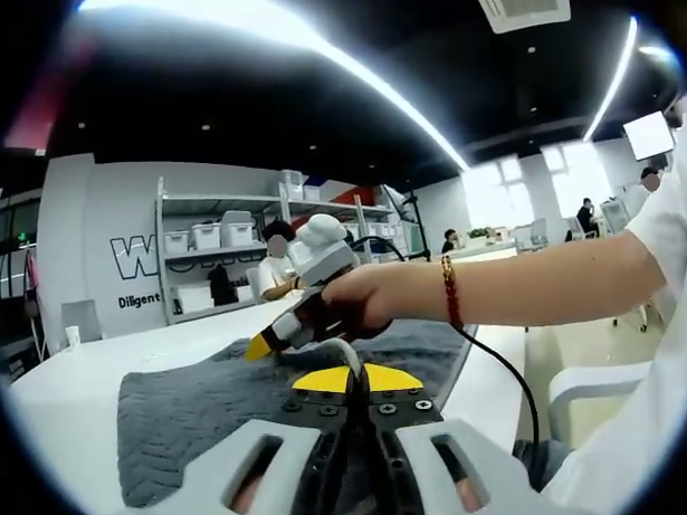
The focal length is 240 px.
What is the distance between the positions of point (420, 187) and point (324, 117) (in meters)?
3.85

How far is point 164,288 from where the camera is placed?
1.62m

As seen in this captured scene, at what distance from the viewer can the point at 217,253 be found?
6.775 feet

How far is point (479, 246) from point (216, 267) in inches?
138.39

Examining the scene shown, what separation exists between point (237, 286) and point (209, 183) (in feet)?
4.64

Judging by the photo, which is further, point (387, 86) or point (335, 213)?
point (335, 213)

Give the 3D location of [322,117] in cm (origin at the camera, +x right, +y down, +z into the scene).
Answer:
(-28.9, -180.9, 268.4)

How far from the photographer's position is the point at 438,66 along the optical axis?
194.8 centimetres

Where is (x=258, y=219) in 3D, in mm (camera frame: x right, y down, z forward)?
(-1193, -533, 3150)

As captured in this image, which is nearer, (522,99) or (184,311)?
(184,311)

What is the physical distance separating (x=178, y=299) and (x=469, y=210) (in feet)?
19.11

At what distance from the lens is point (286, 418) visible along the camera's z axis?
64 millimetres

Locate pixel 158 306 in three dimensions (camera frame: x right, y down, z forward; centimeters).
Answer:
(-203.8, 52.5, 196.2)

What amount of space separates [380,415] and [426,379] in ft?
0.48

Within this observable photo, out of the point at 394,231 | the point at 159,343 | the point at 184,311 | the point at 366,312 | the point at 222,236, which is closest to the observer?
the point at 366,312

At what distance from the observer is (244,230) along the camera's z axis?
91.19 inches

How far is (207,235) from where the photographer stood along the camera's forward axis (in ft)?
6.57

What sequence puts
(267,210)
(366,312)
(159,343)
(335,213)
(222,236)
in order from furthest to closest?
(335,213)
(267,210)
(222,236)
(159,343)
(366,312)

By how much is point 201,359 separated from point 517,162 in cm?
628.6

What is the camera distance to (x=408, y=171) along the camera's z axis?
4.83 meters

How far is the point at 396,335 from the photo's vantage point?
328mm

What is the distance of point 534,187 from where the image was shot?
3.94 metres
